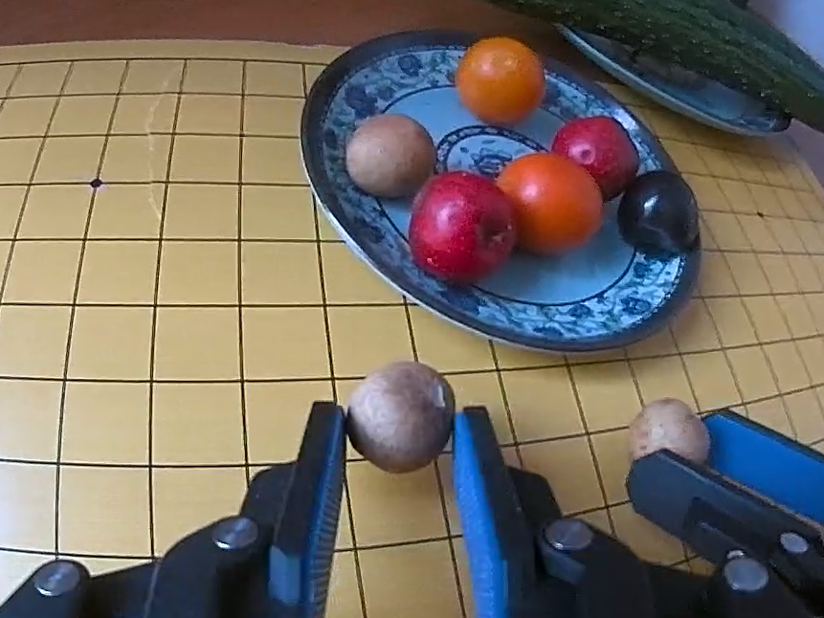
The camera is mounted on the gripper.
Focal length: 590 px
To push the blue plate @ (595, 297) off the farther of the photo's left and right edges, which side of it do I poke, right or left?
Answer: right
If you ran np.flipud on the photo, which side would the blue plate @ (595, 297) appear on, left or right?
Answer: right
